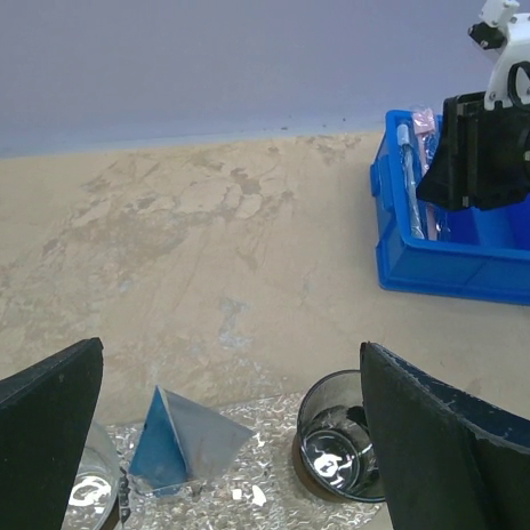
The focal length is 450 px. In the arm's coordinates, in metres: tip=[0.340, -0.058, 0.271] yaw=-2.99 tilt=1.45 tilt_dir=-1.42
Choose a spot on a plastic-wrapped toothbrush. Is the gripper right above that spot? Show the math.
Plastic-wrapped toothbrush: pixel (402, 131)
Where the gripper would land: (226, 446)
Gap right in the image ≈ 0.189 m
Gap up in the image ≈ 0.356 m
Image right, in the arm's axes = (cos(yaw), sin(yaw)) = (cos(-2.99), sin(-2.99)) = (-0.989, -0.151)
Image up, in the arm's axes = (-sin(yaw), cos(yaw)) = (0.151, -0.989)
Move = gap right * image right + gap up * image up = 0.189 * (-0.989, -0.151) + 0.356 * (0.151, -0.989) = (-0.133, -0.381) m
Target = tip + move = (0.340, -0.058) + (-0.133, -0.381) = (0.207, -0.439) m
Length of the move = sqrt((-0.133)^2 + (-0.381)^2) = 0.404 m
Lined up (within 0.02 m)? 0.404 >= 0.02, so no
